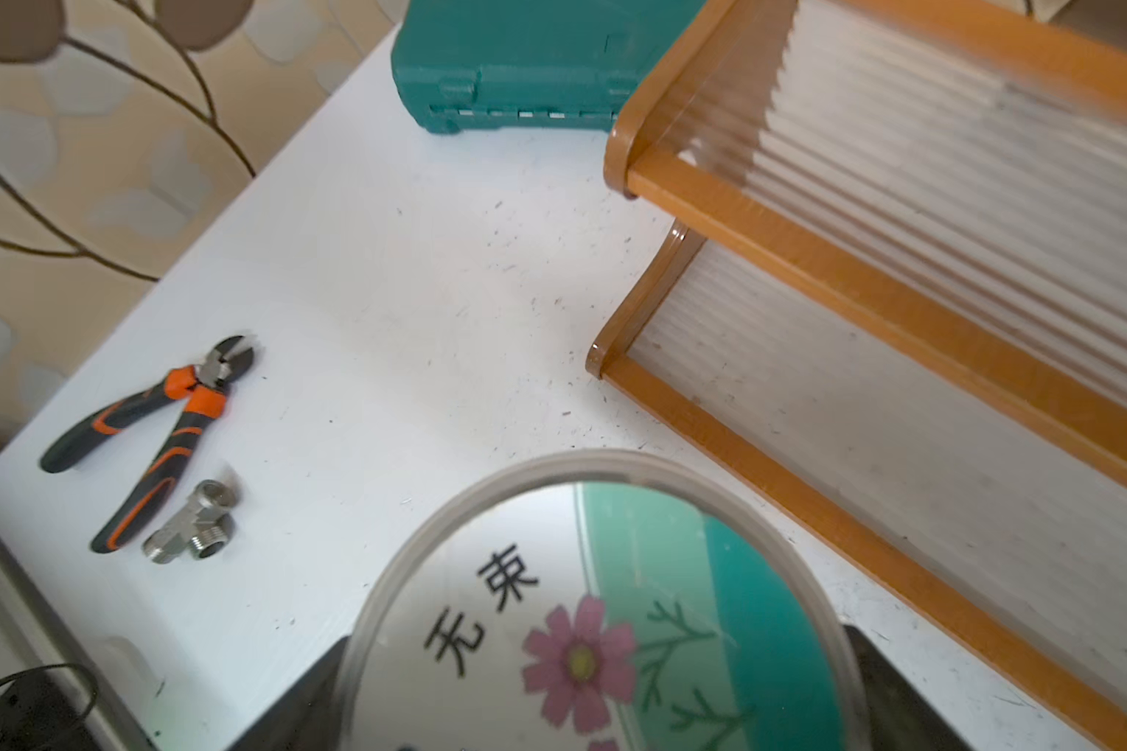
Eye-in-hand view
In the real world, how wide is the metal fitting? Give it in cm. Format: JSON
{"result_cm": 3.6}
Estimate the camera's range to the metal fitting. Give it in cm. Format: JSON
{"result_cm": 32.9}
